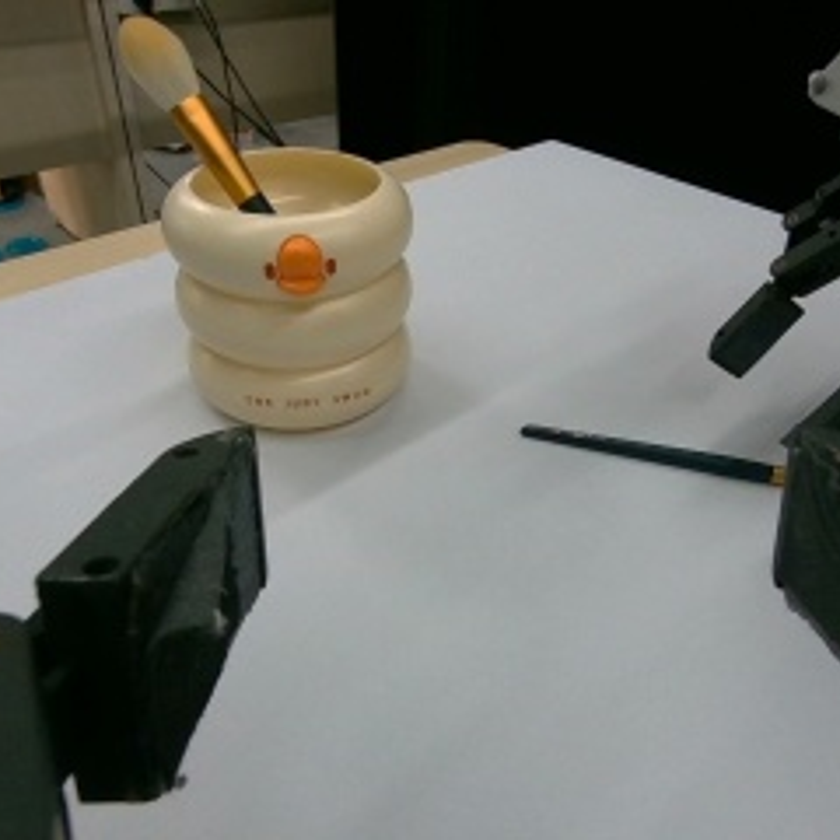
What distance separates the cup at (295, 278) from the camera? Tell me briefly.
The cup at (295, 278) lies at roughly 28.3 centimeters from the camera.

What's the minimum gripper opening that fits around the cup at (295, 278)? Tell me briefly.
Measured across, the cup at (295, 278) comes to 9.8 centimeters.

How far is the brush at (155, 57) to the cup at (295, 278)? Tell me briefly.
The distance separating the brush at (155, 57) and the cup at (295, 278) is roughly 11.4 centimeters.

